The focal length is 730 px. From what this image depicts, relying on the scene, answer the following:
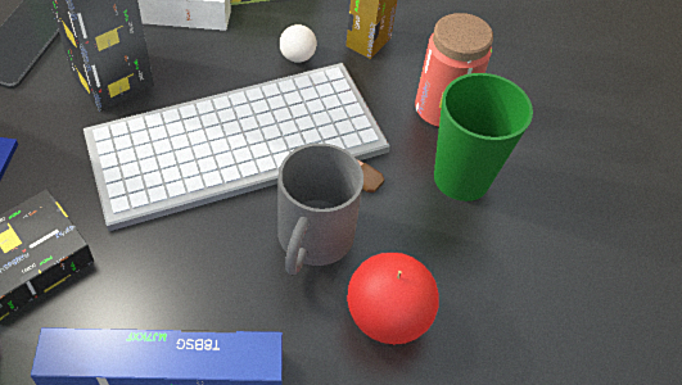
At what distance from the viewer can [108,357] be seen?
59.4cm

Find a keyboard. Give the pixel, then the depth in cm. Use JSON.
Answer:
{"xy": [224, 143], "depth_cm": 75.9}

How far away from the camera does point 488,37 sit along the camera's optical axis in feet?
2.393

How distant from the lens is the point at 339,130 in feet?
2.558

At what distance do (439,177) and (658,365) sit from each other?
0.250 metres

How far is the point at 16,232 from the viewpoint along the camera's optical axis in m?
0.661

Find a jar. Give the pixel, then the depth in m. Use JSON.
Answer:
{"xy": [451, 59], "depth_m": 0.731}

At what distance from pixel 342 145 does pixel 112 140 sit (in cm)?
24.2

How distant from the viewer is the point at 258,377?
59.6 centimetres

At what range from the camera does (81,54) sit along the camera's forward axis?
72.4cm

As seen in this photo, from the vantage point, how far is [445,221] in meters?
0.745

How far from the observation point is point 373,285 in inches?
24.49

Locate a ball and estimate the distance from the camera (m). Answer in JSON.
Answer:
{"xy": [298, 44], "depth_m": 0.823}

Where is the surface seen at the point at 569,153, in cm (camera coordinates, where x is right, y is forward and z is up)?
(24.0, 80.6, 4.2)

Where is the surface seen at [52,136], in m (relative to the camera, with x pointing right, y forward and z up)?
(-0.313, 0.768, 0.060)
